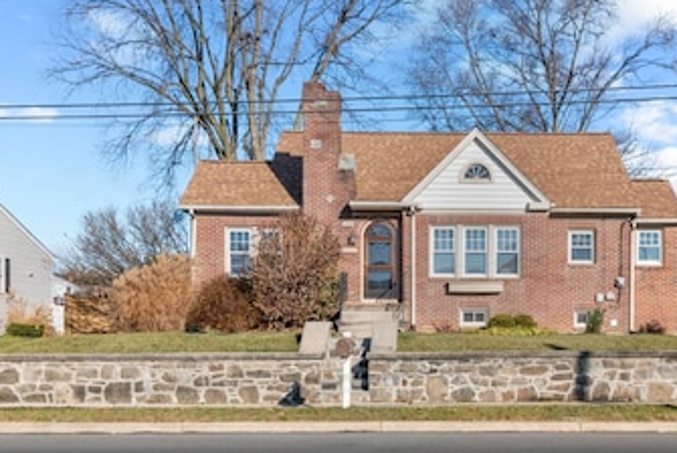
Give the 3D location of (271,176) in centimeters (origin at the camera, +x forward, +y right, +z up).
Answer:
(3316, -218, 165)

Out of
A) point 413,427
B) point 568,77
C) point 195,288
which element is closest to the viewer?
point 413,427

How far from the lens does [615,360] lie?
1661 centimetres

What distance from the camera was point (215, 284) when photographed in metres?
27.2

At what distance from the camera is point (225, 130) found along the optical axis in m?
41.9

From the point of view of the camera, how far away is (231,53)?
4200cm

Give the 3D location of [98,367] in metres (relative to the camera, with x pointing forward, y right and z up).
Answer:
(17.08, -3.98, -2.34)

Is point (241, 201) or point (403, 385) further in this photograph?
point (241, 201)

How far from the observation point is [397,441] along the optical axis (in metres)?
13.0

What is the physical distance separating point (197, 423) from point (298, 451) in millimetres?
3138

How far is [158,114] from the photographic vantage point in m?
42.2

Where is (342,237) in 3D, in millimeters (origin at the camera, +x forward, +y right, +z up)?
(30950, 148, -341)

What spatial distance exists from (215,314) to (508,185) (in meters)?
10.0

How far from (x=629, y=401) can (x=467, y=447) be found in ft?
17.7

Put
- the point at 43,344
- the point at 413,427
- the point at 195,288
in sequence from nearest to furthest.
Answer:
the point at 413,427
the point at 43,344
the point at 195,288

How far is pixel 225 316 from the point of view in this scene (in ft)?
86.3

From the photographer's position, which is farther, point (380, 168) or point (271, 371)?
point (380, 168)

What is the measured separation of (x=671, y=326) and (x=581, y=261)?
3.88 meters

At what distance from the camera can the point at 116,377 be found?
1696 centimetres

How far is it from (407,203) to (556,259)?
5044 millimetres

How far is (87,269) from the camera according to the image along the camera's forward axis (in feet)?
165

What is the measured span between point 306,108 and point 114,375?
15.7 m

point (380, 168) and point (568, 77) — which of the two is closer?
point (380, 168)
